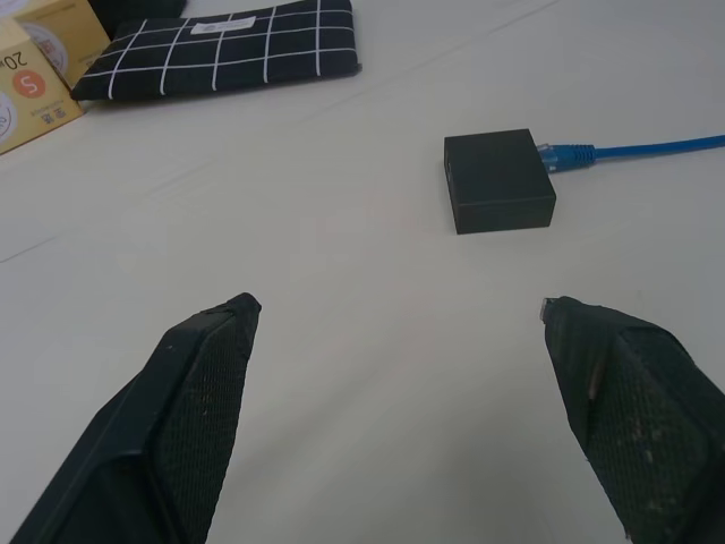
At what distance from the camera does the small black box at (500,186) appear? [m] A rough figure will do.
0.20
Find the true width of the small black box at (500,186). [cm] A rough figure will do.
4
